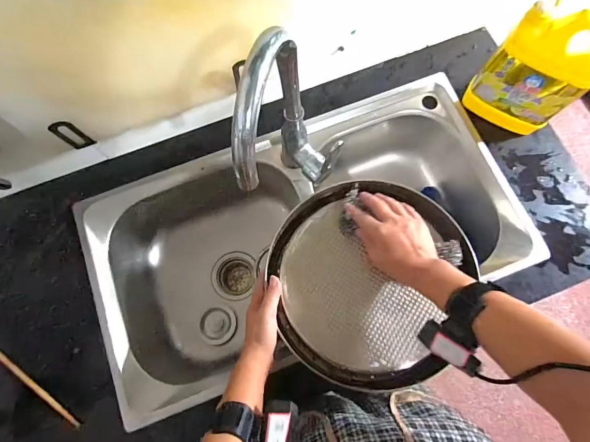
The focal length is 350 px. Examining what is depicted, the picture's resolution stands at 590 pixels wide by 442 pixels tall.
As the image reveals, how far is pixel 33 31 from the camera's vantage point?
1.267 ft

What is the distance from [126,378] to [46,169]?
0.407 meters

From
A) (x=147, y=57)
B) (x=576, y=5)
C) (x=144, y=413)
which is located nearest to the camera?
(x=147, y=57)

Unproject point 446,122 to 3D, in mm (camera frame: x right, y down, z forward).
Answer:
(287, -188, 657)

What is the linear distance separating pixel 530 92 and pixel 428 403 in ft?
1.641

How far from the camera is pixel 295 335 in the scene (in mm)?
498

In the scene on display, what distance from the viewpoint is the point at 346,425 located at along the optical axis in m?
0.431

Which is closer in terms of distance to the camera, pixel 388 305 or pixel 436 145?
pixel 388 305

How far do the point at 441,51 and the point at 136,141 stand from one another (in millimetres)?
628

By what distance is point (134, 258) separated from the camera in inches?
26.87

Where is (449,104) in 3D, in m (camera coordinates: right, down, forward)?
(0.295, -0.224, 0.665)

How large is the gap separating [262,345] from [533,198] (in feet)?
1.761

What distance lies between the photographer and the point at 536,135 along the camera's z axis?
0.641m

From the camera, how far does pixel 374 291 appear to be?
1.684 feet

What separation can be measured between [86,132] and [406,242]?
0.479 metres

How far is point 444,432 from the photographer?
1.331 feet

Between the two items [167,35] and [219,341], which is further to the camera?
[219,341]

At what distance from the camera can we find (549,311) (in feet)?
4.028

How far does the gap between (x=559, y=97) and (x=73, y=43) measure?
69.0 centimetres

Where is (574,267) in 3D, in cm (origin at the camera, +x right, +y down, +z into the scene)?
(47.2, 7.8, 58.8)

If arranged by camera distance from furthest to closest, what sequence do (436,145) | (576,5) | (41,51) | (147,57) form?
1. (576,5)
2. (436,145)
3. (147,57)
4. (41,51)

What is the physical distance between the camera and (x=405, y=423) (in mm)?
422

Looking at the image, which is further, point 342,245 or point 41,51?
point 342,245
